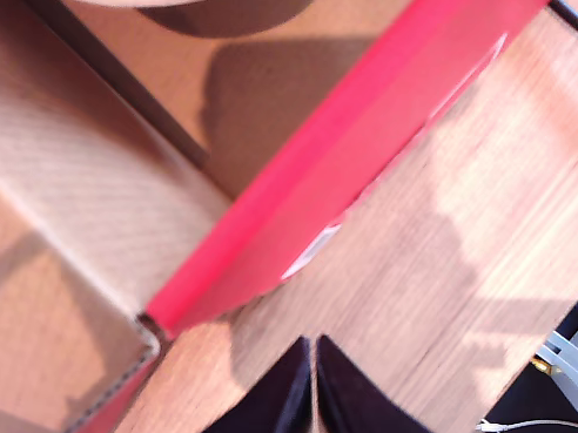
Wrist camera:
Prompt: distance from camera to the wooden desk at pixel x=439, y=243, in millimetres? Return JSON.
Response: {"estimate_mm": 189}

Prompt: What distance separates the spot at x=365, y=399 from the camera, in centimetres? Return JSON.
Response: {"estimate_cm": 9.5}

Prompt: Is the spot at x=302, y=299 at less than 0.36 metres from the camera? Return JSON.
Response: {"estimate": true}

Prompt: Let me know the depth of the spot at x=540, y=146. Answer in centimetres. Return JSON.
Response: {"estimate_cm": 18.3}

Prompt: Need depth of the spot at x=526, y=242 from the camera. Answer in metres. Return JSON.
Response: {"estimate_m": 0.184}

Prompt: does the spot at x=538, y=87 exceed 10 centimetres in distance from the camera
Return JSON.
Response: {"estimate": true}

